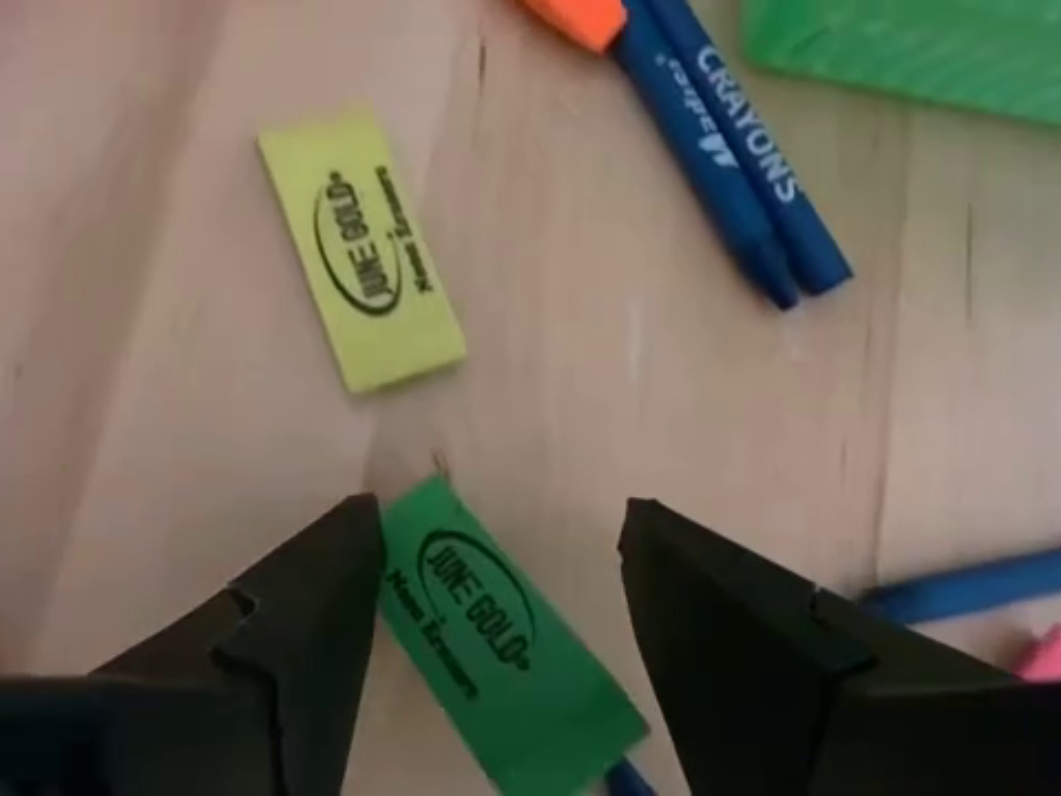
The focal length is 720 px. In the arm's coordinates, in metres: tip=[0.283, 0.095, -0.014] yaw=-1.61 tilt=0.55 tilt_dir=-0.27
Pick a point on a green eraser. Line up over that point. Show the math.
Green eraser: pixel (509, 631)
Where the gripper would land: (498, 522)
Gap right in the image ≈ 0.000 m
Gap up in the image ≈ -0.016 m
Image right, in the arm's axes = (cos(yaw), sin(yaw)) = (cos(-1.61), sin(-1.61)) = (-0.039, -0.999)
Image up, in the arm's axes = (-sin(yaw), cos(yaw)) = (0.999, -0.039)
Move = gap right × image right + gap up × image up = 0.000 × (-0.039, -0.999) + (-0.016) × (0.999, -0.039) = (-0.016, 0.001) m
Goal = tip + move = (0.283, 0.095) + (-0.016, 0.001) = (0.267, 0.096) m
Length of the move = √((-0.016)² + 0.001²) = 0.016 m
Already lined up (within 0.02 m)? 0.016 < 0.02, so yes
